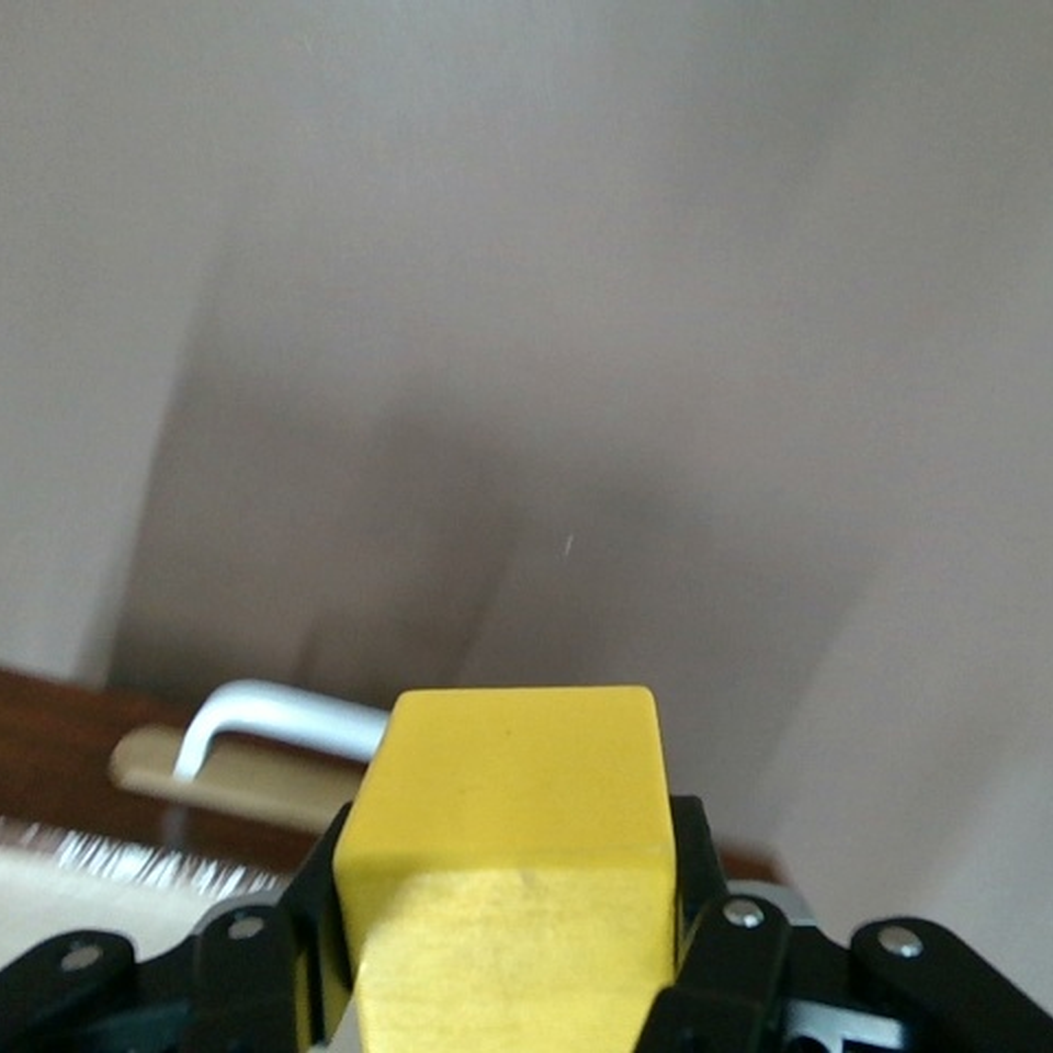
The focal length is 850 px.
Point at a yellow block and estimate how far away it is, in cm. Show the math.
Position in the image: (505, 854)
Edges: (336, 869), (674, 869)
Size in the image = 674 − 336 = 338 px
True size ≈ 4.8 cm
Depth = focal length × true size / size in the image = 850 × 4.8 / 338 = 12.1 cm
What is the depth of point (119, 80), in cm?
32.7
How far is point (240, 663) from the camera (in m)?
0.421
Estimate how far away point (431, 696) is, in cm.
16.2
